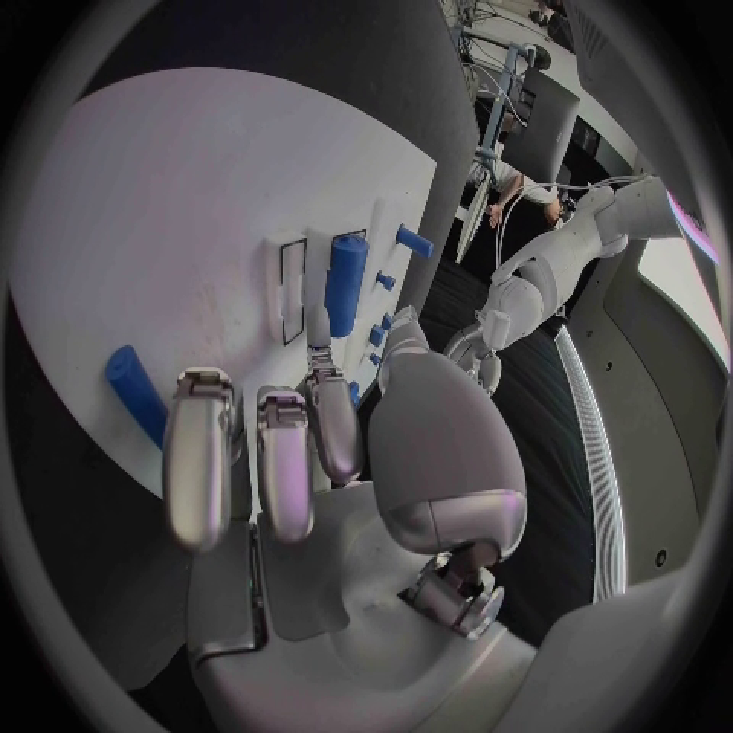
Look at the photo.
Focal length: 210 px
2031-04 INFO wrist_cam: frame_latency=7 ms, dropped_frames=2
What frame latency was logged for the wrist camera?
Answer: The logged frame latency was 7 ms.
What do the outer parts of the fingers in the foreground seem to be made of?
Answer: Metal or metallic-finished plastic
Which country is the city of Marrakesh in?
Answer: Morocco
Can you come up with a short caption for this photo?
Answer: Robot hand beside a pegboard
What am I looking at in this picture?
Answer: A fisheye view shows a robotic hand in front of a pale board with blue cylindrical pieces, with a white robotic arm and part of a person in the background.
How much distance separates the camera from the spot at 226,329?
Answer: 93 millimetres
